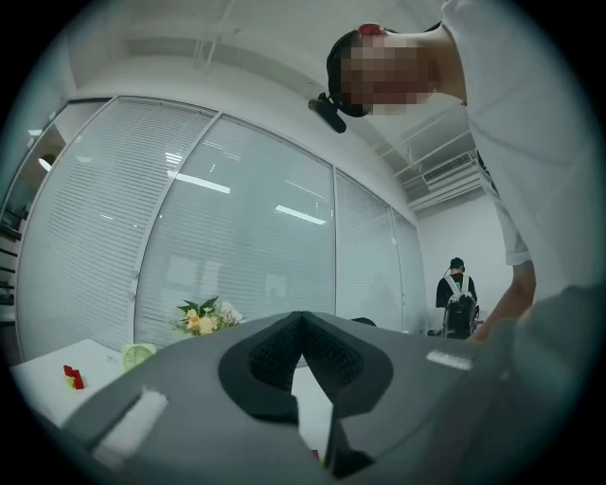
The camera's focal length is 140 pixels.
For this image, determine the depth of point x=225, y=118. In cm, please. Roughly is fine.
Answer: Approximately 81 cm.
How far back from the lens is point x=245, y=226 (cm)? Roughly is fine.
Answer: Around 74 cm.
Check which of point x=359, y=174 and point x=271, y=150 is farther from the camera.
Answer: My answer is point x=359, y=174.
